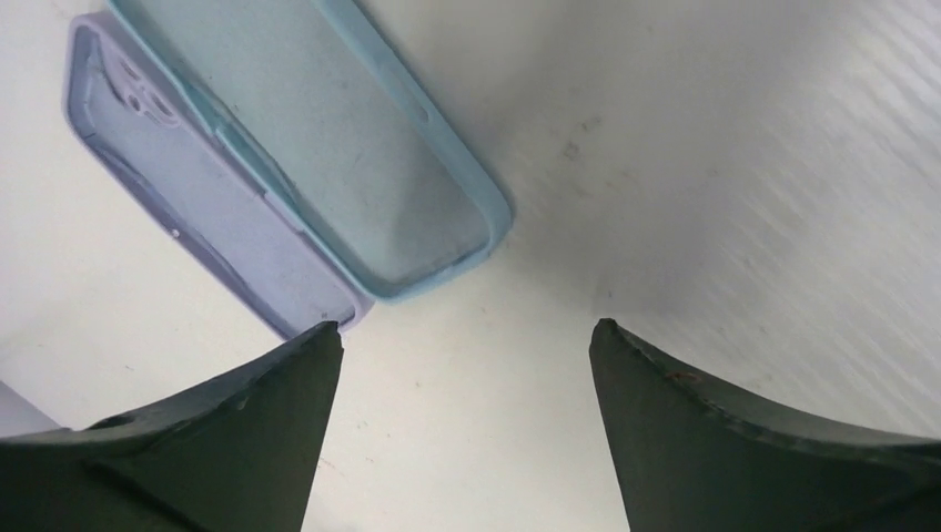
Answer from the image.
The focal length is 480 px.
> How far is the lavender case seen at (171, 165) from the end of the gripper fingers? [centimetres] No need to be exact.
Approximately 16 cm.
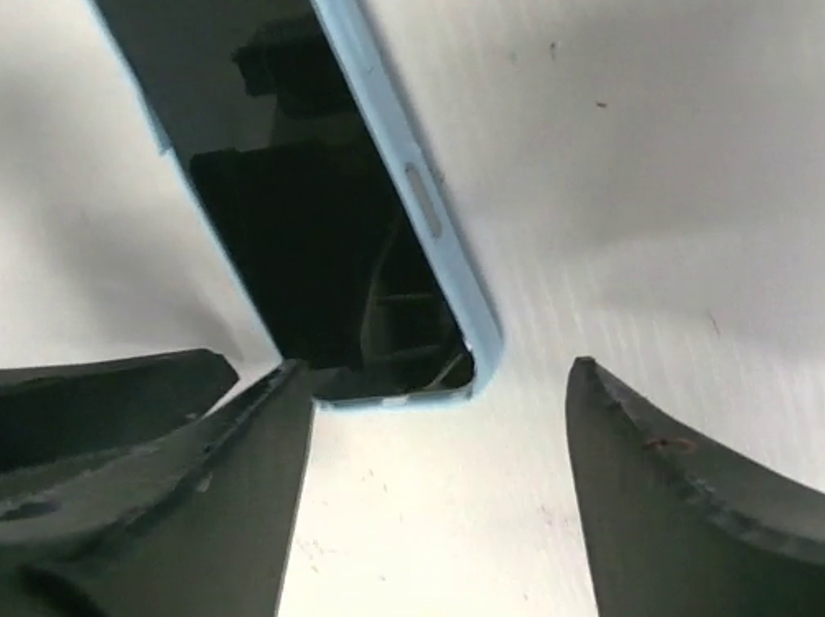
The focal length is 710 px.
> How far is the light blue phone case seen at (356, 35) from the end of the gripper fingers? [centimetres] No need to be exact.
Approximately 8 cm.
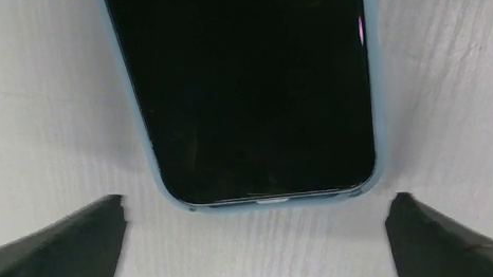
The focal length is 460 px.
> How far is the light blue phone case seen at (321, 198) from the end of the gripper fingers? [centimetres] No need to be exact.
Approximately 2 cm.
